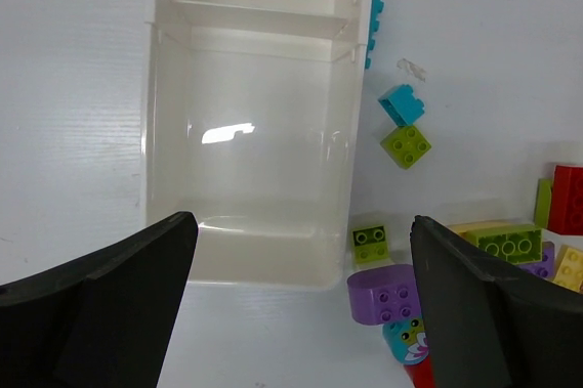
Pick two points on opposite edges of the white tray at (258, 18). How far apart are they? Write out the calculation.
Actual size ≈ 14.4 cm
Edges: (145, 99), (358, 109)
Size in the image = sqrt((358 - 145)^2 + (109 - 99)^2) = 213 px
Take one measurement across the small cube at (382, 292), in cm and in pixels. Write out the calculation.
Actual size ≈ 4.5 cm
Edges: (378, 268), (388, 323)
Size in the image = sqrt((388 - 378)^2 + (323 - 268)^2) = 56 px
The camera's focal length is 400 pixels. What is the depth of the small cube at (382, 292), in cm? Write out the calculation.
Distance from the camera = focal length * actual size / size in the image = 400 * 4.5 / 56 = 32.1 cm
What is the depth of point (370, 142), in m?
0.377
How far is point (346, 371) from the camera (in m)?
0.405
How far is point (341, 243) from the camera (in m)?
0.293
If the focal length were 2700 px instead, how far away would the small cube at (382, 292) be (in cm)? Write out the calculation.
Distance from the camera = focal length * actual size / size in the image = 2700 * 4.5 / 56 = 217.0 cm
